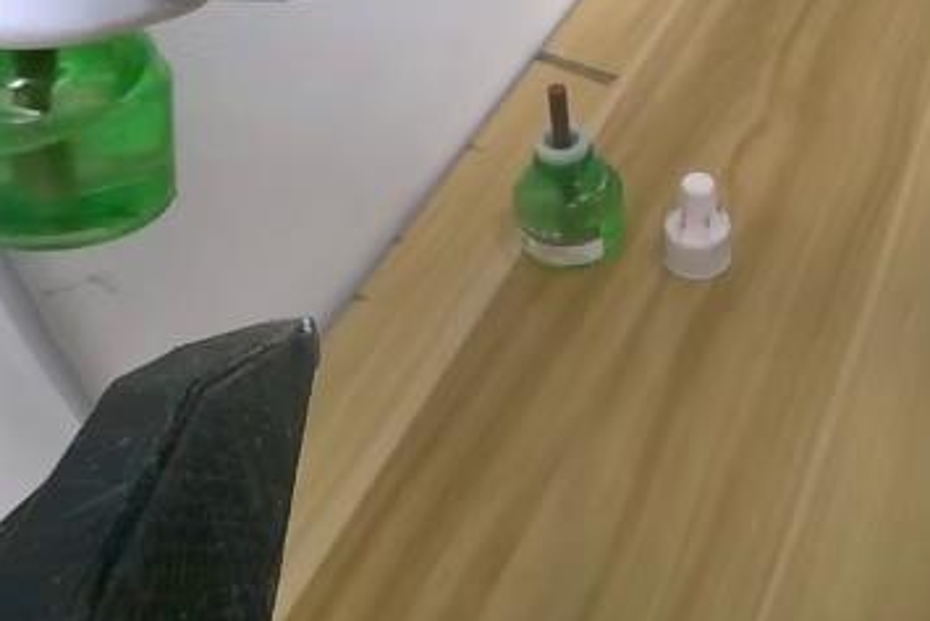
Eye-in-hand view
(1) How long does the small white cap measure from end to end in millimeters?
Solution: Around 44 mm, longest side.
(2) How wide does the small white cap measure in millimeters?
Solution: About 26 mm.
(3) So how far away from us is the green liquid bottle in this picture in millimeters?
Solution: The depth is 159 mm.
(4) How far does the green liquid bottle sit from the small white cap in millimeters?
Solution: About 281 mm.
